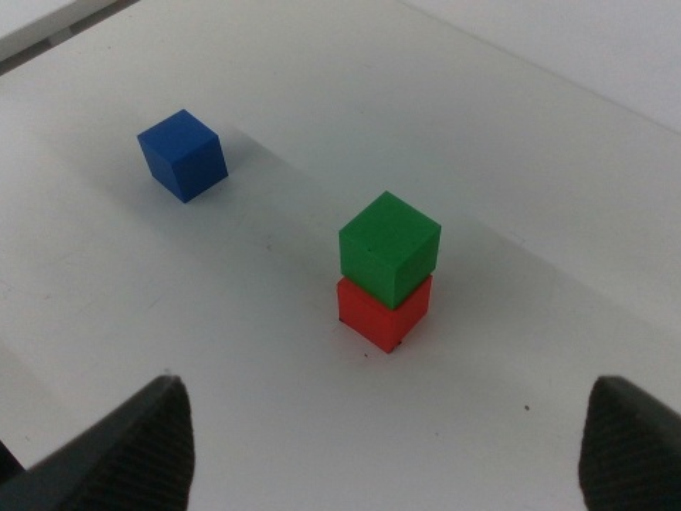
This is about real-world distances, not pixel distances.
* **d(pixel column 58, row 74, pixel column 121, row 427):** 27.0 in
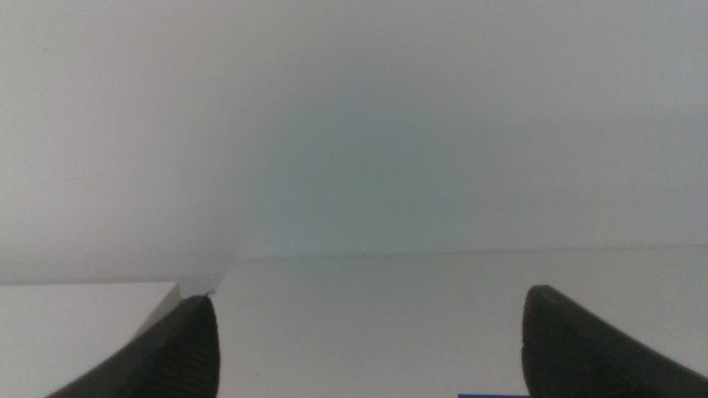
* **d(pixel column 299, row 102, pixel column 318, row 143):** 2.1 in
